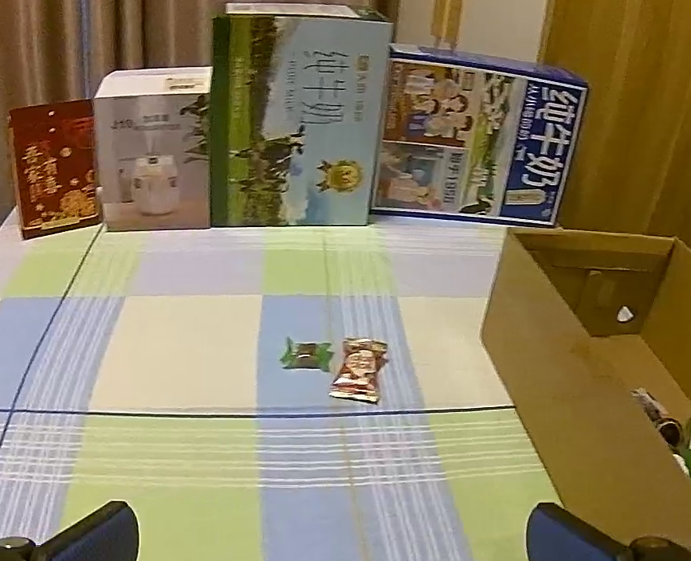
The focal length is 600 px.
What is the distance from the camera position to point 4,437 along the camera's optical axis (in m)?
0.42

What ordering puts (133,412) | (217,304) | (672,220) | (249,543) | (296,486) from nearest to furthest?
(249,543)
(296,486)
(133,412)
(217,304)
(672,220)

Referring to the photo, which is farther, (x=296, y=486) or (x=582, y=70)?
(x=582, y=70)

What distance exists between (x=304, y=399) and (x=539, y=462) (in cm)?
20.5

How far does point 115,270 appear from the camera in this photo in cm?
63.2

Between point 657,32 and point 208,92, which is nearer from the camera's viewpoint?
point 208,92

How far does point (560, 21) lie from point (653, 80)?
201mm

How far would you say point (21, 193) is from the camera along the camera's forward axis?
64.0 cm

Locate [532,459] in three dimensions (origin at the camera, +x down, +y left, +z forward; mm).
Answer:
(145, -157, 460)

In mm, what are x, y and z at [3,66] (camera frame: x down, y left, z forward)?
(-612, 910, 1351)

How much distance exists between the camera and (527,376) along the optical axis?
0.49 metres

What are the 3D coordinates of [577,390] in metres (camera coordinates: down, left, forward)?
(0.076, -0.169, 0.404)

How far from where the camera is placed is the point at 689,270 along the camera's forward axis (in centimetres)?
54.2

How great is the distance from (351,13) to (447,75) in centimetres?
14.2

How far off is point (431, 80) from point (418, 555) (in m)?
0.55

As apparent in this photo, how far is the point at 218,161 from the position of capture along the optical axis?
68.3 centimetres

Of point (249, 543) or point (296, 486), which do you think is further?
point (296, 486)

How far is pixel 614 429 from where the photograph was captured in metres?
0.35

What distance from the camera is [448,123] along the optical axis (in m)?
0.74

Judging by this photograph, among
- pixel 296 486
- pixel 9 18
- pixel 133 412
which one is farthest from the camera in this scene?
pixel 9 18

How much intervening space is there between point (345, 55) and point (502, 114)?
0.23 m

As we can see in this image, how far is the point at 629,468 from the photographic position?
13.24 inches

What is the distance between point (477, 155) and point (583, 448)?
468 mm
